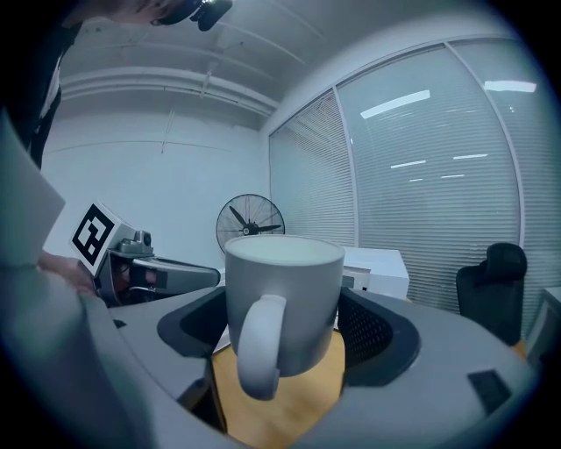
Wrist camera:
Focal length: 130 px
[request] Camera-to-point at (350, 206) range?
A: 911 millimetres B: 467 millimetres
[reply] A
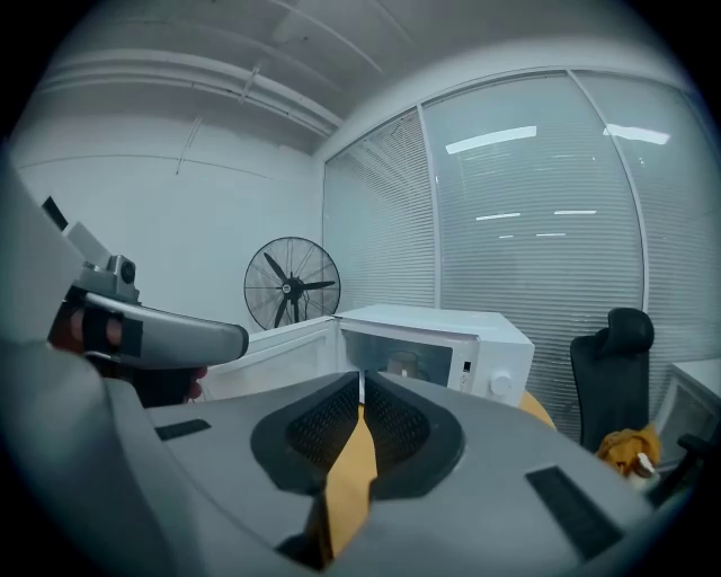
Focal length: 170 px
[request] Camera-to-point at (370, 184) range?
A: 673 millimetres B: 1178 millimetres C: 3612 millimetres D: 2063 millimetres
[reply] B
